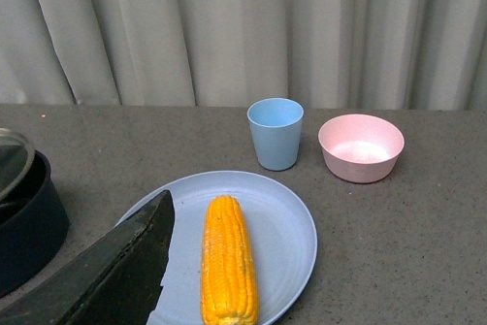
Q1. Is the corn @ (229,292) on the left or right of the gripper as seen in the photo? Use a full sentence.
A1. For alignment with the corn @ (229,292), the direction of travel is left.

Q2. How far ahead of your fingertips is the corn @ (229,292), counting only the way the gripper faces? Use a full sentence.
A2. The fingertips would draw even with the corn @ (229,292) after a forward move of 13.5 centimetres.

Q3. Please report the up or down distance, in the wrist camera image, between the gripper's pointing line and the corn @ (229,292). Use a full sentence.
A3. In the gripper frame, the vertical correction needed to align with the corn @ (229,292) is 23.2 centimetres down.

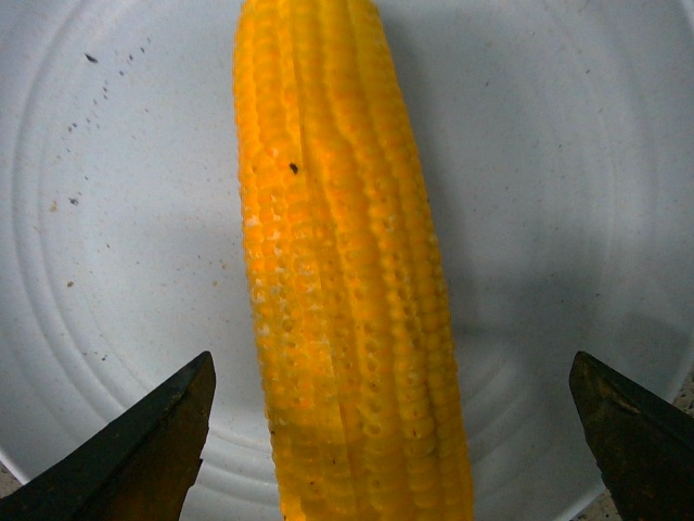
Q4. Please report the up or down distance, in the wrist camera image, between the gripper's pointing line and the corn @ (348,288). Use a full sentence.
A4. In the gripper frame, the vertical correction needed to align with the corn @ (348,288) is 2.1 centimetres up.

